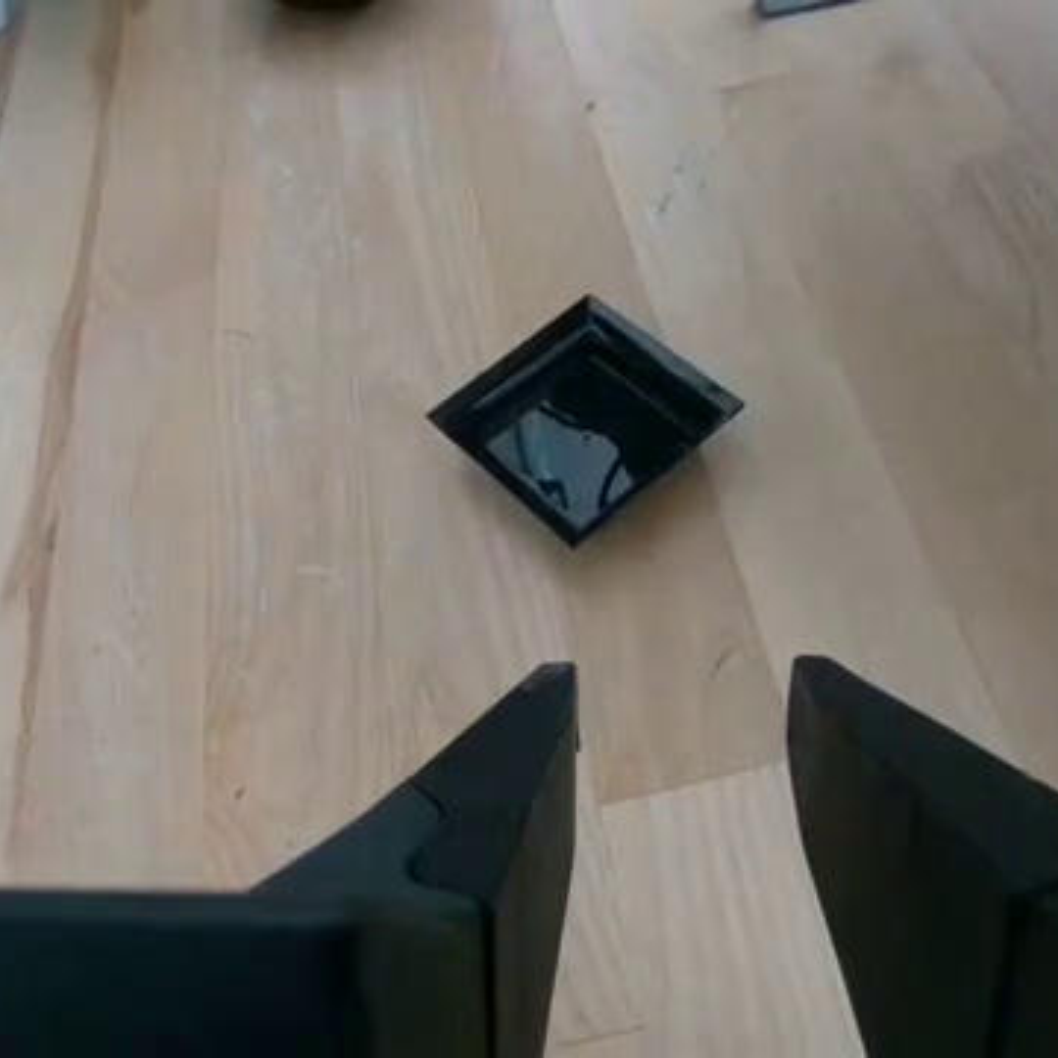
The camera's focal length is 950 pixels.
Q: Determine the physical width of the small square plate. Use mm.
A: 60 millimetres
